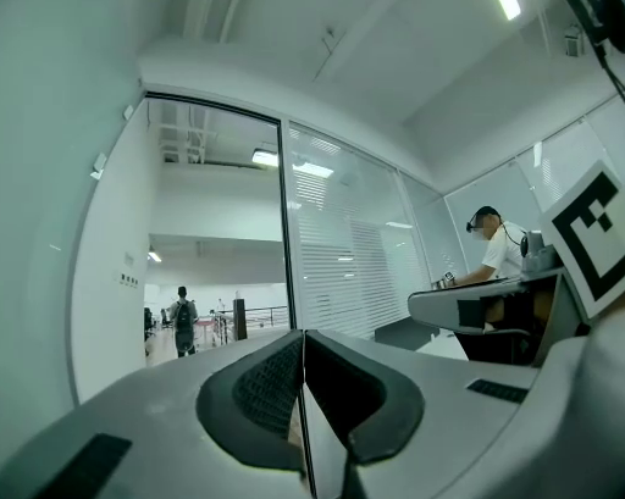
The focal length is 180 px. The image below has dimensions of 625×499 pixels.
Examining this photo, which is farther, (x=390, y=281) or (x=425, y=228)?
(x=425, y=228)

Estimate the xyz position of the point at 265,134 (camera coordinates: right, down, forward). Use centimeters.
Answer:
(-64.8, -162.2, 227.5)

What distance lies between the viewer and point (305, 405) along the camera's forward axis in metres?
0.649

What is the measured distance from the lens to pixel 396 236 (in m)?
1.301

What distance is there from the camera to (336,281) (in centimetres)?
90.7

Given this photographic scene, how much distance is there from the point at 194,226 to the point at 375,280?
243.8 cm

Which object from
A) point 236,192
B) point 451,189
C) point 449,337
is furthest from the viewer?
point 236,192

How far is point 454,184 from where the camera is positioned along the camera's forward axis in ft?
6.919

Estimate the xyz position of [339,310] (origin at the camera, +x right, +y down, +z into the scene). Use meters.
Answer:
(0.134, 0.297, 0.873)

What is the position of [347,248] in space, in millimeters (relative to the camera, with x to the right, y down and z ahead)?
(191, -6, 1005)

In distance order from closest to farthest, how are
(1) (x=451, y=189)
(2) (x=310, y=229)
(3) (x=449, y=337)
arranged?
1. (2) (x=310, y=229)
2. (3) (x=449, y=337)
3. (1) (x=451, y=189)

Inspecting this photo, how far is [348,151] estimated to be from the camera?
1.295 m

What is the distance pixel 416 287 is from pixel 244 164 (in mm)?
3009

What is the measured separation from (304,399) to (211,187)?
9.523ft

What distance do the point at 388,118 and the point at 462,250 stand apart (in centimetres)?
203.4

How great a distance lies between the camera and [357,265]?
39.82 inches

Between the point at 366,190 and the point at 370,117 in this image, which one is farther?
the point at 370,117

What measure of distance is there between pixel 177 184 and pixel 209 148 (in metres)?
0.732

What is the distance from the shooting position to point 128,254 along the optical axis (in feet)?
4.360

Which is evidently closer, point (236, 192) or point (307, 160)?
point (307, 160)

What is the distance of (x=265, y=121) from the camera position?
39.05 inches

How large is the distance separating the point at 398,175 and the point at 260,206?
2118mm

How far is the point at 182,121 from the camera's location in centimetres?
164.5
